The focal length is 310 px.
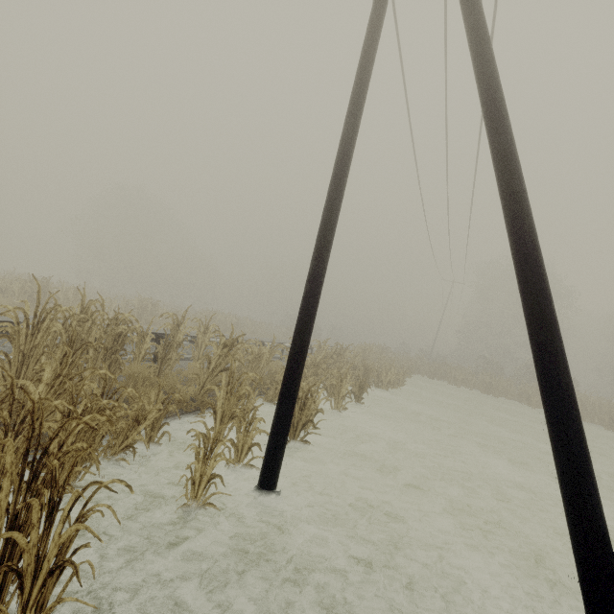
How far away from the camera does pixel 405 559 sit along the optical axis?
4254mm

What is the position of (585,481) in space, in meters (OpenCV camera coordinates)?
(2.41, 1.51, 2.65)

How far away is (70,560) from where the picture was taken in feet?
6.85

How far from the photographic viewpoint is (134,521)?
12.4ft

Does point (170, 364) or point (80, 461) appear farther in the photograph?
point (170, 364)

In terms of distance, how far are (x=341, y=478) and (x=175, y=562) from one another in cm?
371

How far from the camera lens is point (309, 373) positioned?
10008mm

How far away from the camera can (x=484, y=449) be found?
1096 cm

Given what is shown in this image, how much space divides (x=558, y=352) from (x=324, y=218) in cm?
324

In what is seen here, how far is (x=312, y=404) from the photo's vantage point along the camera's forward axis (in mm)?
7258

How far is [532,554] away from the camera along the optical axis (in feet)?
16.7

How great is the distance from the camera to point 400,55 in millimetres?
9938

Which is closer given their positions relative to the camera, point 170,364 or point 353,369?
point 170,364

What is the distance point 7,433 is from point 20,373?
2.16 meters

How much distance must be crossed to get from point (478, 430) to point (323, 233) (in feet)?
44.6

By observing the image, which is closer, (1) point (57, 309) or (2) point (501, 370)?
(1) point (57, 309)

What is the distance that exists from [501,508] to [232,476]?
582 cm

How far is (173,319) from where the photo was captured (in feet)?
26.7

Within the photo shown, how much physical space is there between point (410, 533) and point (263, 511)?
2420 mm

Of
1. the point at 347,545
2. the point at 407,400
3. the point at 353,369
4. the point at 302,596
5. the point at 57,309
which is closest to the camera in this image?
the point at 302,596

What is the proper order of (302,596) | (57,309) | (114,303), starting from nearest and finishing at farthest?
(302,596), (57,309), (114,303)

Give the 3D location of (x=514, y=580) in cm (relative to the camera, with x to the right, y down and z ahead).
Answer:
(293, 386, 433)
